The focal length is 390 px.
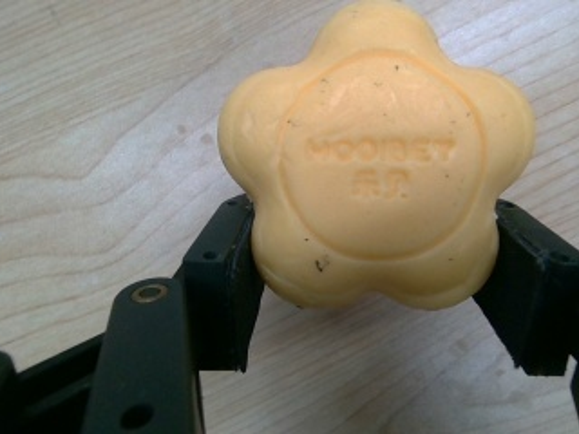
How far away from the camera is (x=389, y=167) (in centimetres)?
6.2

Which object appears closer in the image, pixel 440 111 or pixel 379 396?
pixel 440 111

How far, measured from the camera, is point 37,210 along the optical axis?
136 millimetres

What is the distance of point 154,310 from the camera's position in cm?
6.5

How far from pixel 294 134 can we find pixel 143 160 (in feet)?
0.269

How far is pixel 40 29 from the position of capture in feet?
0.433

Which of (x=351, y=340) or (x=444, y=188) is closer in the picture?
(x=444, y=188)

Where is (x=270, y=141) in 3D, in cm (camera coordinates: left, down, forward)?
(0.3, -1.2, 6.5)

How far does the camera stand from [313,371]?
4.97 inches

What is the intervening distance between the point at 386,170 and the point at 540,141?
83 mm

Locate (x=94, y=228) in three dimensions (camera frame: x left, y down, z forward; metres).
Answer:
(0.063, 0.004, 0.133)

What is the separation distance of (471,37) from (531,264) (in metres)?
0.083

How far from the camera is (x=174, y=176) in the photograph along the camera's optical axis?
129 mm

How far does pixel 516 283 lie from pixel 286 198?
4.6 centimetres

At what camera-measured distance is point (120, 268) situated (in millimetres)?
133

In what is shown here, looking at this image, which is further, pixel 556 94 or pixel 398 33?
pixel 556 94

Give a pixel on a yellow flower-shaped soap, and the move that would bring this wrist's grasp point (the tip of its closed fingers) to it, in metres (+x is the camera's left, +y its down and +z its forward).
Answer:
(377, 158), offset (0.006, -0.011, -0.048)

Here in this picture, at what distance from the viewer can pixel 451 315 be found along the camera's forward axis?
0.120 m
